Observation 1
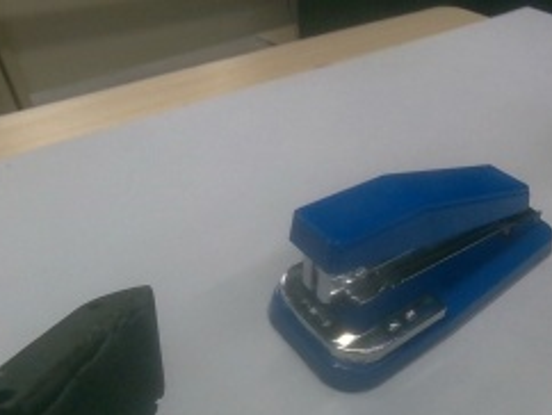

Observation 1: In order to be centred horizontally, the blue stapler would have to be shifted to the left.
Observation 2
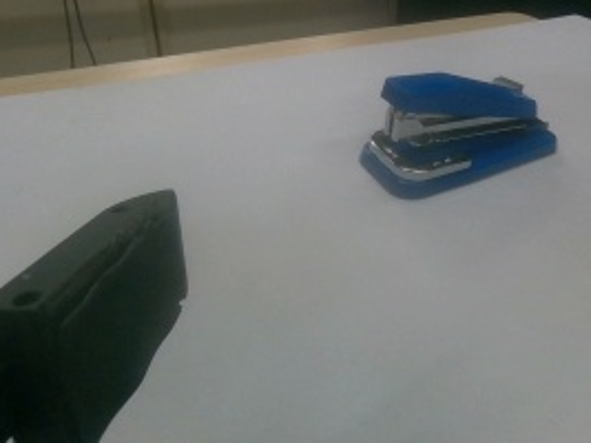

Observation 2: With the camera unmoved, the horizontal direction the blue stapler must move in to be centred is left.
